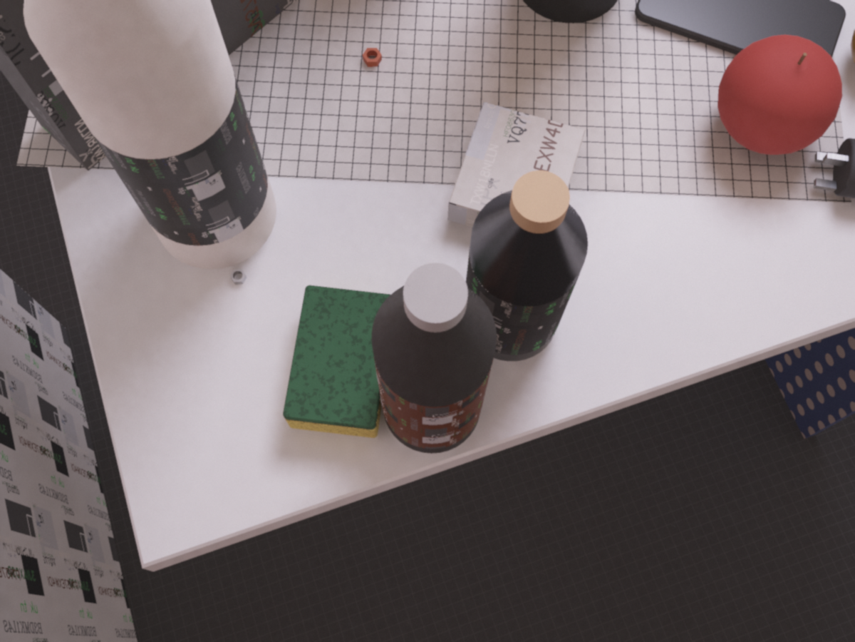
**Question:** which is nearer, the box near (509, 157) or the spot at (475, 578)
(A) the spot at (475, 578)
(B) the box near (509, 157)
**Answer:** (B) the box near (509, 157)

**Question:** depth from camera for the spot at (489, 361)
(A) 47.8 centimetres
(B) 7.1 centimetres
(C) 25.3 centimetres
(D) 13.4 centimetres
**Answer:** (A) 47.8 centimetres

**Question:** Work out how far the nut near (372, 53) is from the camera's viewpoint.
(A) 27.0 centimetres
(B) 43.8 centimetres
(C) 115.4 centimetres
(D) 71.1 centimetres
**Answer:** (D) 71.1 centimetres

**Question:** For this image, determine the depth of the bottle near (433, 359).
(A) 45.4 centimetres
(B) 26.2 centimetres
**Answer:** (A) 45.4 centimetres

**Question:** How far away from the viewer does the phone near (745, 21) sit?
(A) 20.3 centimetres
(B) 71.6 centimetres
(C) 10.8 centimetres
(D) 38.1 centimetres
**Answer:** (B) 71.6 centimetres

